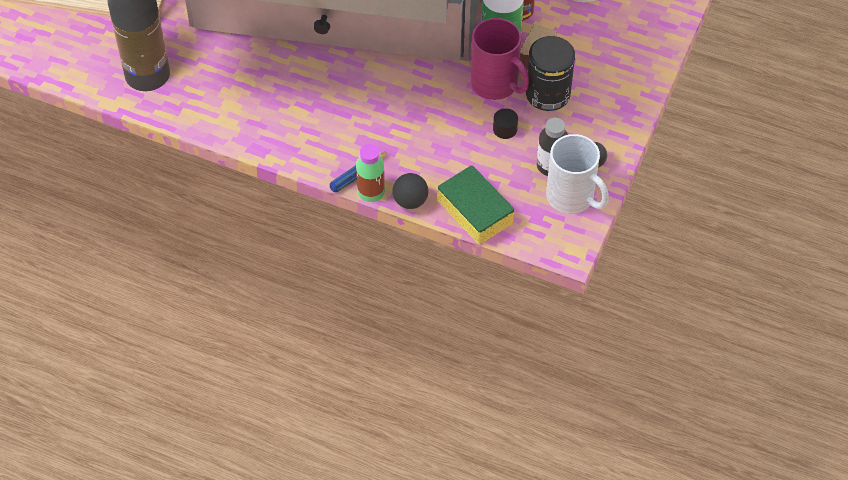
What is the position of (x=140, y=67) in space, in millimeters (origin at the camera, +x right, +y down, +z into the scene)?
(-462, -281, 2737)

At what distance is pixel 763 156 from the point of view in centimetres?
358.6

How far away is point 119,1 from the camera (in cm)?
262.3

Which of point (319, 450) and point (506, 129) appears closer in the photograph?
point (506, 129)

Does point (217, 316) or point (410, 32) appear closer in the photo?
point (410, 32)

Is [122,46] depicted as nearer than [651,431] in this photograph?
Yes

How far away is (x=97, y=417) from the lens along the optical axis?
10.621ft

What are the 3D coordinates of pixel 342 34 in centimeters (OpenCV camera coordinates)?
(-13.6, -34.3, 280.3)

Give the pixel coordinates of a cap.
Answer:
(505, 123)

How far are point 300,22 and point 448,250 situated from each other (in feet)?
2.634

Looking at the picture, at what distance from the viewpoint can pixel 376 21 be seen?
2.762 m

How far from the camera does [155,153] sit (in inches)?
141.26

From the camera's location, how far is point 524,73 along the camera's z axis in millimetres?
2701

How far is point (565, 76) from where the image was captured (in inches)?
106.25

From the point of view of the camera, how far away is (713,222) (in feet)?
11.455

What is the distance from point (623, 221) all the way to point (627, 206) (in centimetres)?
3.9

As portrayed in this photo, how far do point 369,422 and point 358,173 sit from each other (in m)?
0.765

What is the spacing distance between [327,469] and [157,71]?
2.830 ft
